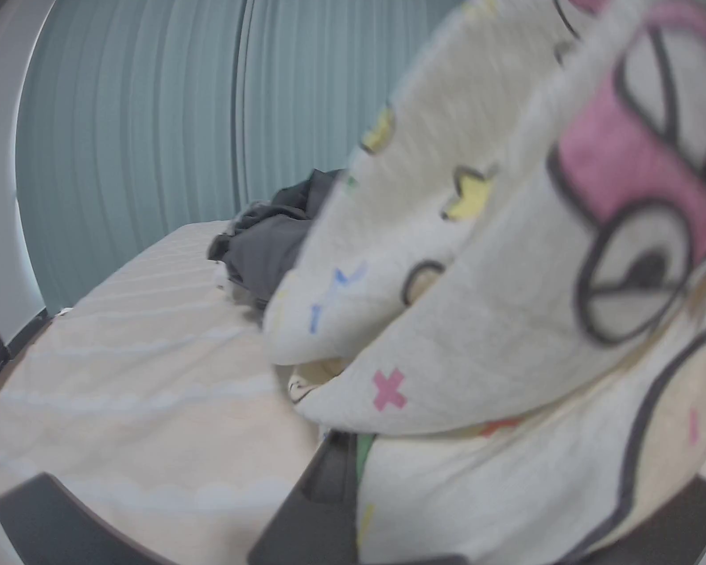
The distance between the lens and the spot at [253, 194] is 120.0 centimeters.
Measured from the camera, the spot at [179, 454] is 9.4 centimeters away.
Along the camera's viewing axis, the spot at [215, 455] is 9.8 centimeters out.
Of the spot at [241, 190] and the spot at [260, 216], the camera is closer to the spot at [260, 216].
